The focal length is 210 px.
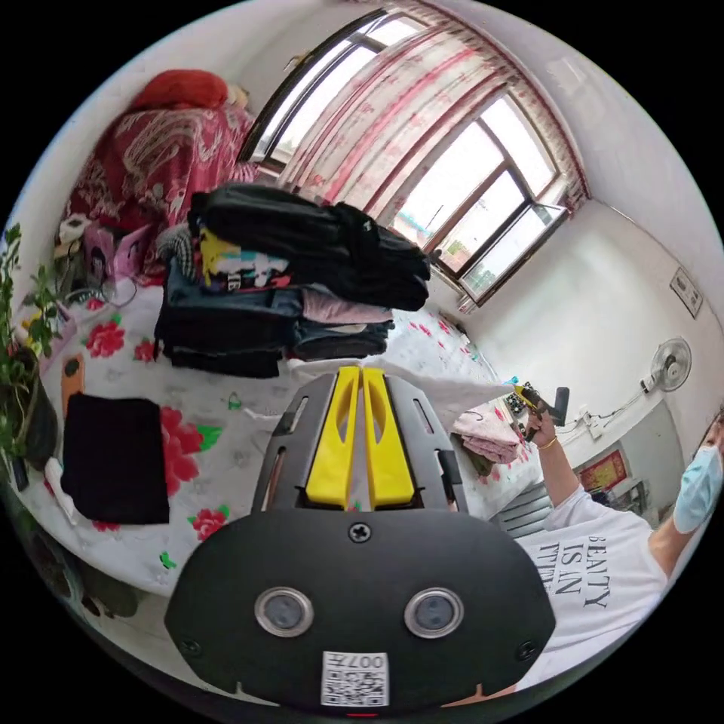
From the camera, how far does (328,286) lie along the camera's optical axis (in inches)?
21.03

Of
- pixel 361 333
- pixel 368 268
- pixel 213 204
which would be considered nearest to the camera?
pixel 213 204

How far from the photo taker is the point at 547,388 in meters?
1.82

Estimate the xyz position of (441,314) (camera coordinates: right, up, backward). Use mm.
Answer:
(977, 701, -2606)

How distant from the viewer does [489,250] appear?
2111 mm

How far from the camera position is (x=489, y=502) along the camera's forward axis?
0.87 metres

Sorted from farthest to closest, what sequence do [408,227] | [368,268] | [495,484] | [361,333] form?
[408,227] → [495,484] → [361,333] → [368,268]

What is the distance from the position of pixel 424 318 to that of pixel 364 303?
5.268 ft

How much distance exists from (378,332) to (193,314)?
0.63 metres

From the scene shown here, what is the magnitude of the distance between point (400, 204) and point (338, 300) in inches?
63.79

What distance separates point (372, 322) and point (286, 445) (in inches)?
26.44

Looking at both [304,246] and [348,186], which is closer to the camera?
[304,246]

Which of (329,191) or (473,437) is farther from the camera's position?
(329,191)

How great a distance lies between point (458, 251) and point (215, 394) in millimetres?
2794

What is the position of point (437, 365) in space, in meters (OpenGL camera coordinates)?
(0.521, 0.027, -1.515)

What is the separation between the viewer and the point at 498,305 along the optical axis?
2315 millimetres

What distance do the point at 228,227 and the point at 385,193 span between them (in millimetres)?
1763

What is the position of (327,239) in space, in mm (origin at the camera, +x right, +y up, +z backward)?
(-89, 300, -436)

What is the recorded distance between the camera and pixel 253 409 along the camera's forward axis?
0.56 m

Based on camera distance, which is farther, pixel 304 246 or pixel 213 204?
pixel 304 246

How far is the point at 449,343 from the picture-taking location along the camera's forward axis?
205.4 centimetres

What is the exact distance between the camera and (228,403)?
52.5 centimetres

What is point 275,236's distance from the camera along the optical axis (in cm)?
35.9
